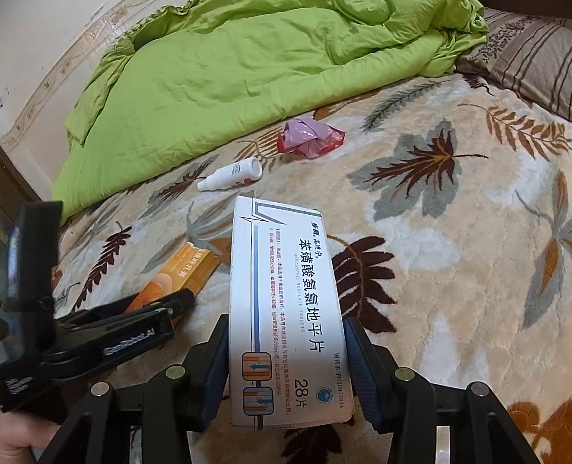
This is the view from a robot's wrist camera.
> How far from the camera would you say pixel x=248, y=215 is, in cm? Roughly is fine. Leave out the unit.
13
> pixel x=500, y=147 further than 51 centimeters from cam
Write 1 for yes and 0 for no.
0
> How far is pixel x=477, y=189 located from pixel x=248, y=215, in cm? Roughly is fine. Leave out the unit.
20
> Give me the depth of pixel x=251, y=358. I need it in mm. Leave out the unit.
94
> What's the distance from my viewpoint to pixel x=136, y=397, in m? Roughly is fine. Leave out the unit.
0.06
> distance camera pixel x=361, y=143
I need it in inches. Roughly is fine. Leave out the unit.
12
